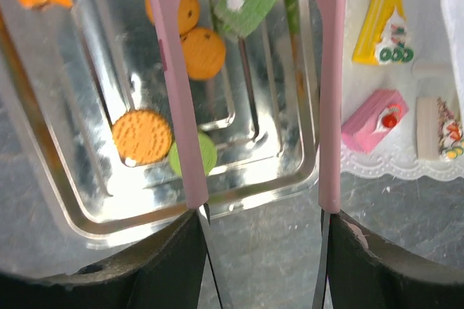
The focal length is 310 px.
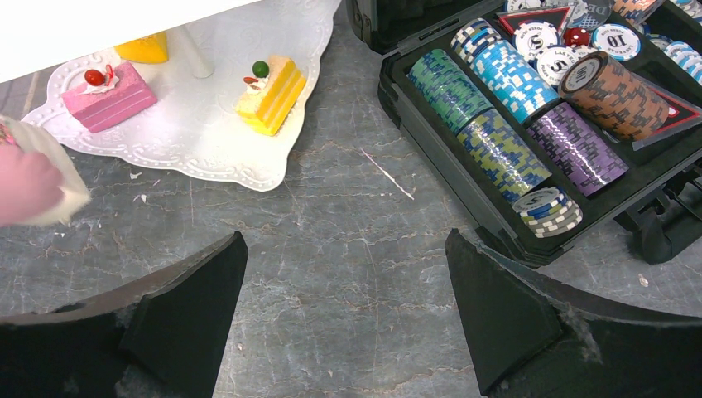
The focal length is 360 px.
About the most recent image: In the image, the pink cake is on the left.
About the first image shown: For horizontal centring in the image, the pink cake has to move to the left.
